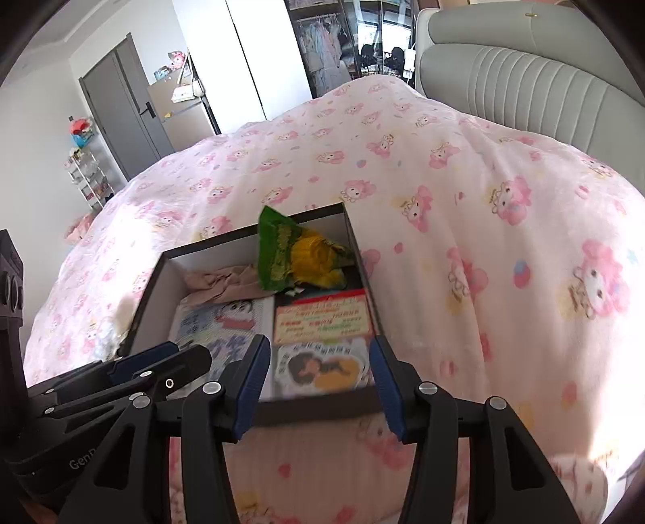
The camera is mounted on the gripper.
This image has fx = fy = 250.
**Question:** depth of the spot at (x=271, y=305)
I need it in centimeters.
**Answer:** Looks like 31.3 cm.

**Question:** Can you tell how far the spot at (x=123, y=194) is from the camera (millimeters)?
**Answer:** The depth is 920 mm.

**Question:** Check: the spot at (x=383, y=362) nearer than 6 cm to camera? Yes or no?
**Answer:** no

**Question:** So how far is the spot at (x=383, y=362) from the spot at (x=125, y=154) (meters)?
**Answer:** Around 3.169 m.

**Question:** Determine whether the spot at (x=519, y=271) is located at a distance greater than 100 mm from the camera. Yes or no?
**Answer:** yes

